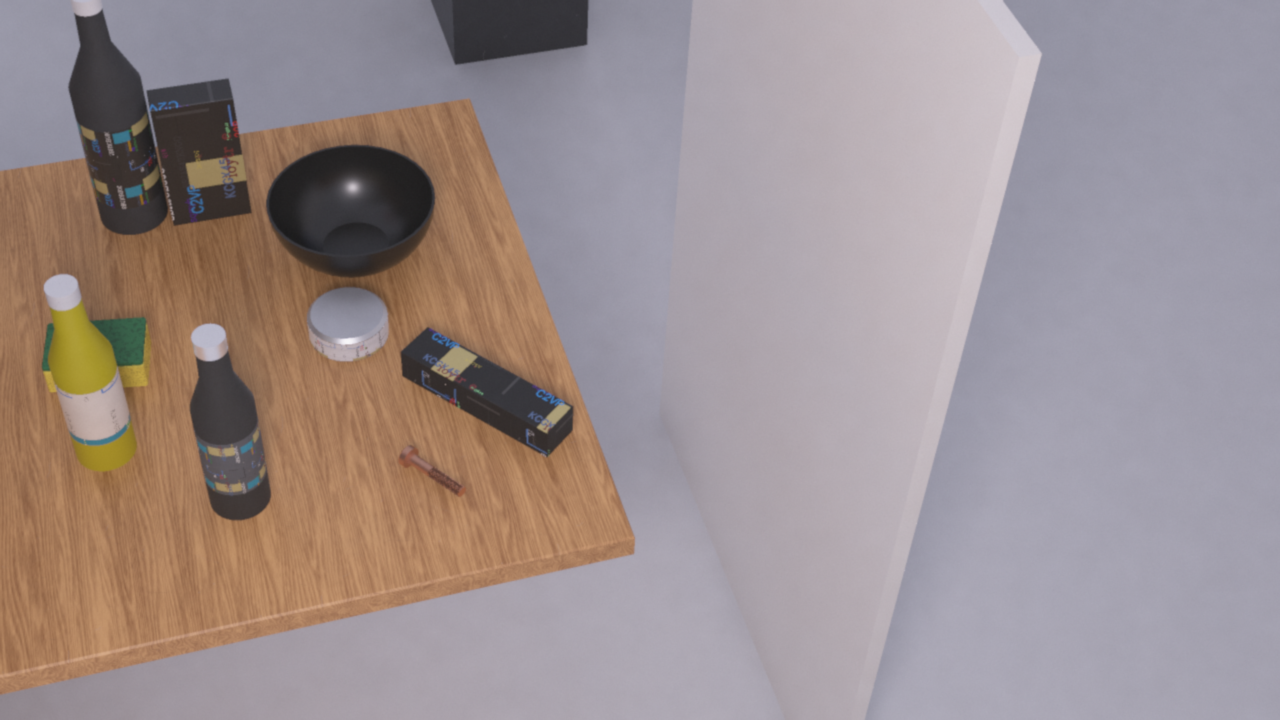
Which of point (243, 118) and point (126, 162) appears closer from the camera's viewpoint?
point (126, 162)

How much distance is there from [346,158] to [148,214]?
23.0 centimetres

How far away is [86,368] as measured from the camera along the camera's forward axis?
5.324 ft

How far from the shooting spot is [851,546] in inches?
77.54

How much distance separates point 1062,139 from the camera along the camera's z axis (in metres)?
3.248

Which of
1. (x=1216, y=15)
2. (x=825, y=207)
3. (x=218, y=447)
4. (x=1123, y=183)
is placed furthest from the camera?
(x=1216, y=15)

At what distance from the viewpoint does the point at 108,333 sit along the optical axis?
1.800 metres

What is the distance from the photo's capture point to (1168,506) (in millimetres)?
2655

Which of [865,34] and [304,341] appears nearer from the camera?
[865,34]

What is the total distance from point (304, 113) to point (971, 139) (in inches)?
77.44

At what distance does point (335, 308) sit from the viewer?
1845 mm

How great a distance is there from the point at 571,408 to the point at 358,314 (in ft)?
0.863

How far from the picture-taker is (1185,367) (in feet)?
9.378

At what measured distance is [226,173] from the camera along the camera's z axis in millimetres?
1938

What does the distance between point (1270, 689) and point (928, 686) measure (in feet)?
1.598

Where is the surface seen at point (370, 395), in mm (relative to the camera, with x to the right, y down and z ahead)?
(-282, 37, 1810)

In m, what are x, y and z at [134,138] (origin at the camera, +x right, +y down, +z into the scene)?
(-0.547, -0.240, 1.869)
